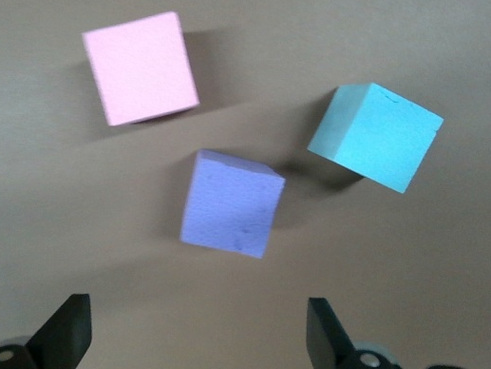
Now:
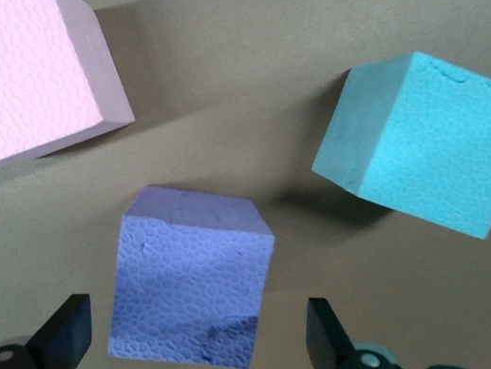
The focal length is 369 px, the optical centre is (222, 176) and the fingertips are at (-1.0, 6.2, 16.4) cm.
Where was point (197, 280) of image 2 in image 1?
[237, 200]
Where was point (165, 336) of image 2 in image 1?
[216, 232]
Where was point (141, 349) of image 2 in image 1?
[201, 238]
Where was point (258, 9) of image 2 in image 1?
[284, 43]
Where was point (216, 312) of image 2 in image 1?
[246, 220]
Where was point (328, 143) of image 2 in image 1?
[319, 132]
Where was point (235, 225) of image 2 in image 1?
[261, 172]
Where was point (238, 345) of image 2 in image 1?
[257, 242]
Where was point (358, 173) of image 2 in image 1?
[335, 148]
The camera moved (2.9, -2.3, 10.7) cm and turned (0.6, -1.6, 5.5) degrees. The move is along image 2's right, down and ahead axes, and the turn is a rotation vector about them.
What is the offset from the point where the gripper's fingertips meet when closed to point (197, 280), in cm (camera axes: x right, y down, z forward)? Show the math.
Same point in image 1: (237, 200)
Lens distortion: small
With the camera's turn undone = (237, 200) rotated by (-0.6, 1.6, -5.5) degrees = (250, 202)
Parallax in y = 202 - 280 = -78 px
Pixels from centre = 202 - 176 = 26 px
Depth = (focal length * move down - pixels from centre * move ahead) / parallax = (369 * (-2.3) - 26 * 10.7) / (-78) = (-848.7 - 278.2) / (-78) = -1126.9 / (-78) = 14.4 cm
Right of the camera = (x - centre x) * depth / focal length = (197 - 222) * 14.4 / 369 = -1.0 cm
Down from the camera = (y - centre y) * depth / focal length = (280 - 176) * 14.4 / 369 = 4.1 cm
Offset = (right, down, depth) - fingertips = (-1.0, 4.1, 14.4) - (-1.0, 6.2, 16.4) = (0.0, -2.1, -2.0) cm
Is that point where the fingertips would close? no
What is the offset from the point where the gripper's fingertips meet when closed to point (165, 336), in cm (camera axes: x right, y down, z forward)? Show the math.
Same point in image 1: (216, 232)
Lens distortion: small
With the camera's turn undone = (216, 232) rotated by (-0.6, 1.6, -5.5) degrees = (232, 236)
Parallax in y = 236 - 336 = -100 px
Pixels from centre = 236 - 176 = 60 px
Depth = (focal length * move down - pixels from centre * move ahead) / parallax = (369 * (-2.3) - 60 * 10.7) / (-100) = (-848.7 - 642) / (-100) = -1490.7 / (-100) = 14.9 cm
Right of the camera = (x - centre x) * depth / focal length = (165 - 222) * 14.9 / 369 = -2.3 cm
Down from the camera = (y - centre y) * depth / focal length = (336 - 176) * 14.9 / 369 = 6.5 cm
Offset = (right, down, depth) - fingertips = (-2.3, 6.5, 14.9) - (-1.0, 6.2, 16.4) = (-1.3, 0.3, -1.5) cm
Is that point where the fingertips would close? yes
